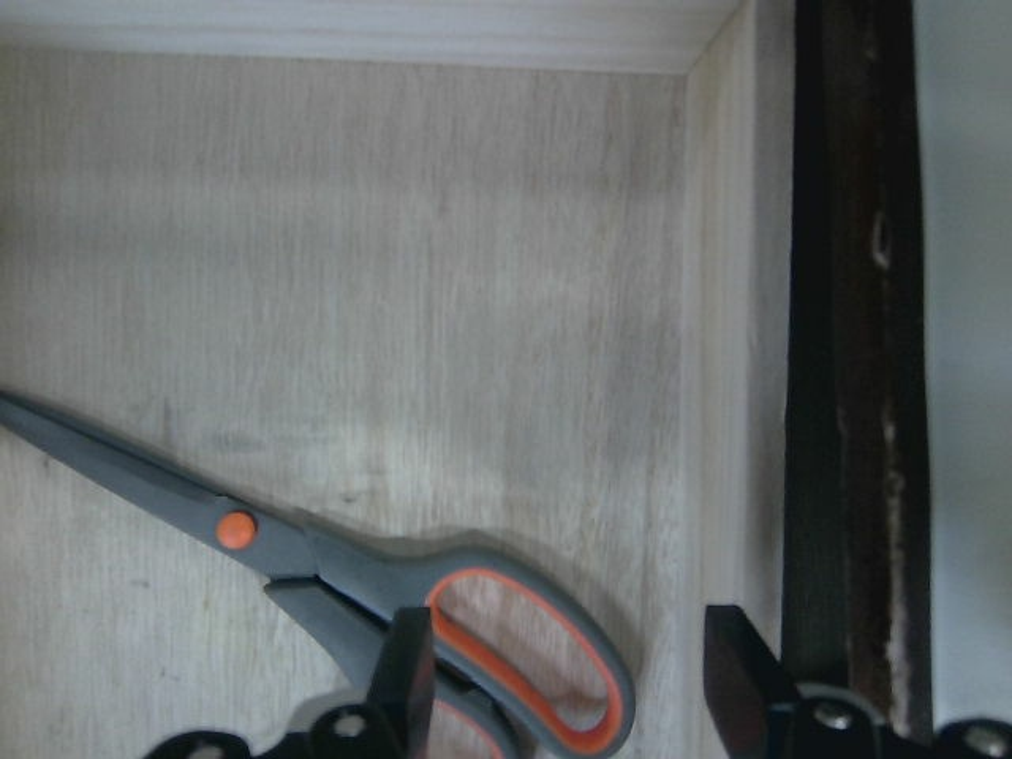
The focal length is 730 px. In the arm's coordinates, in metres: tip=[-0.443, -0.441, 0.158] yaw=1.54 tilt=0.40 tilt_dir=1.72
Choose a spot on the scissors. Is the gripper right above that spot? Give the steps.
Scissors: at (339, 585)
Going straight down, the gripper lands at: (485, 581)
Offset right in the image ≈ -0.040 m
Offset up in the image ≈ 0.001 m
Image right, in the arm's axes = (cos(yaw), sin(yaw)) = (cos(1.54), sin(1.54)) = (0.031, 1.000)
Image up, in the arm's axes = (-sin(yaw), cos(yaw)) = (-1.000, 0.031)
Move = offset right · image right + offset up · image up = -0.040 · (0.031, 1.000) + 0.001 · (-1.000, 0.031) = (-0.002, -0.040) m
Goal = tip + move = (-0.443, -0.441) + (-0.002, -0.040) = (-0.445, -0.481) m
Distance to move = √((-0.002)² + (-0.040)²) = 0.040 m
Lined up (within 0.02 m)? 0.040 ≥ 0.02, so no
